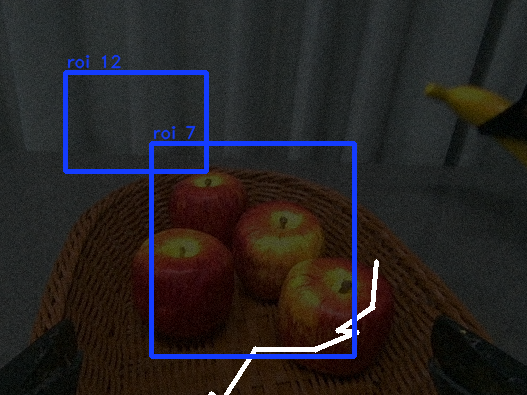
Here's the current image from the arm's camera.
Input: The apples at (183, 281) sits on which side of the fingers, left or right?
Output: left
